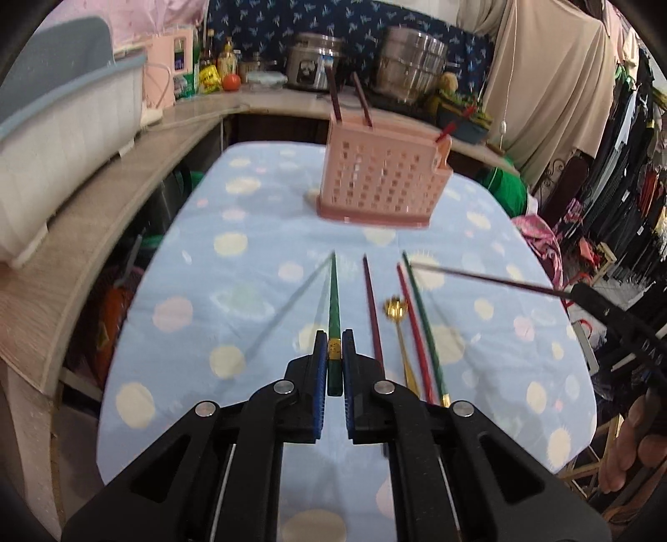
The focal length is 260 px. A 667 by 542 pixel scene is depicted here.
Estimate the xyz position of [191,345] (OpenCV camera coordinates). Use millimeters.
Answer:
(-138, 72, 215)

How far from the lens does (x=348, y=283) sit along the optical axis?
298mm

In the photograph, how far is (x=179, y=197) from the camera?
58.6 centimetres

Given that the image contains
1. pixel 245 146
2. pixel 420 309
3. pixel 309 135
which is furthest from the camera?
pixel 309 135

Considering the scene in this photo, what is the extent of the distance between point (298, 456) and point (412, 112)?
106.3 centimetres

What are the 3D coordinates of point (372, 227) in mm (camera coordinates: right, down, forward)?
(57, -64, 373)

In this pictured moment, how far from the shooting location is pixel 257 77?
0.695 metres

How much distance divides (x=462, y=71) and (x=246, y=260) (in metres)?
1.360

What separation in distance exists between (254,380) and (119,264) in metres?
0.493

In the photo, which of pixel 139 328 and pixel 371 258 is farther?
pixel 371 258

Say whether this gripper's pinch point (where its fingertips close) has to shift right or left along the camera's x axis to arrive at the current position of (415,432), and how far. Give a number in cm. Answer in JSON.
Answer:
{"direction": "right", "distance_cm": 2.1}

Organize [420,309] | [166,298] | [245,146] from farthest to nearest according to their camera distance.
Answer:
[245,146] → [420,309] → [166,298]

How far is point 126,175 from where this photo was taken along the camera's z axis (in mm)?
271

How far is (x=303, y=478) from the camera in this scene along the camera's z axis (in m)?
0.158

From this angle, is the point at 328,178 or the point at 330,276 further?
the point at 328,178

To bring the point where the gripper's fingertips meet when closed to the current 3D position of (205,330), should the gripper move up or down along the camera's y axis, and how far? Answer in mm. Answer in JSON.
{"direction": "down", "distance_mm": 25}

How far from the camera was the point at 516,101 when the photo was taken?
2.816 feet

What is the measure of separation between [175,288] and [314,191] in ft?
0.881

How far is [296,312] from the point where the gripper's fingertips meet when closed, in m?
0.137

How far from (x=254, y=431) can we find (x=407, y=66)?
40.69 inches

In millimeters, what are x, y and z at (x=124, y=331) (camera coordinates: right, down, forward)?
(-227, 66, 202)

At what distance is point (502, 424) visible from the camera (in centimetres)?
20.2

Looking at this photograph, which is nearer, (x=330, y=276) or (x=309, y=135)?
(x=330, y=276)

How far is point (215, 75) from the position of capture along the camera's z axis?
71.4 cm

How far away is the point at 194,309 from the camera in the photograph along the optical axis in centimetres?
23.9

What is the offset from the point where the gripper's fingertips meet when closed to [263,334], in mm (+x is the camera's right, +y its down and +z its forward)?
(-69, 28, 109)

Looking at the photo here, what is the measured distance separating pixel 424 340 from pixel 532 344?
190 mm
